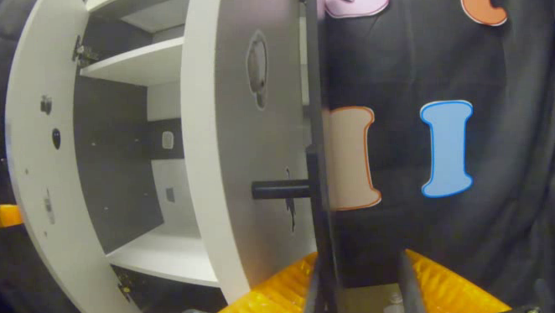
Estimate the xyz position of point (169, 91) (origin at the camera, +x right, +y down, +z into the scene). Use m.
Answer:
(-0.229, -0.141, 0.510)

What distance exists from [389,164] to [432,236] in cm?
19.9

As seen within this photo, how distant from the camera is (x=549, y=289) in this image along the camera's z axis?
299mm

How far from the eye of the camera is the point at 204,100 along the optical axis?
101mm

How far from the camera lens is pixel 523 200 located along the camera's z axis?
1.213 feet

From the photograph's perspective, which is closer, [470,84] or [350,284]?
[470,84]

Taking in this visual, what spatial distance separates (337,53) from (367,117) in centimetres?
14.1

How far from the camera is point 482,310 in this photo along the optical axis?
2.47 inches

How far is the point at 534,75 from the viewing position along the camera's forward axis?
1.052 feet

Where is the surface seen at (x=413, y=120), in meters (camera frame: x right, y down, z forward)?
(0.239, -0.073, 0.428)

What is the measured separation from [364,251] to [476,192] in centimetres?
26.3

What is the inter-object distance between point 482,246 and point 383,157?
323 millimetres

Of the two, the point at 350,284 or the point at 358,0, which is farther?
the point at 350,284

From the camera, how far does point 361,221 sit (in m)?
0.478

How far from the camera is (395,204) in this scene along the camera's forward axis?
1.521 feet

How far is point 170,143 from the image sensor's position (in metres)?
0.525

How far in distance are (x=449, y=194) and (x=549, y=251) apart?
316 millimetres

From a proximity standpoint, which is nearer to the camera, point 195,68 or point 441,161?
point 195,68

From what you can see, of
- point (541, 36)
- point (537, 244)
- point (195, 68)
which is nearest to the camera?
point (195, 68)

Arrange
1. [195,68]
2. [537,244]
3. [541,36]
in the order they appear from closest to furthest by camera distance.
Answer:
[195,68]
[541,36]
[537,244]

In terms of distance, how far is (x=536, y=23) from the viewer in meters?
0.296

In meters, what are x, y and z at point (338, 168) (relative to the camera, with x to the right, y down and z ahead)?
(0.105, 0.024, 0.458)

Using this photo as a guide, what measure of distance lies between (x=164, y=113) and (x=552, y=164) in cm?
81.4
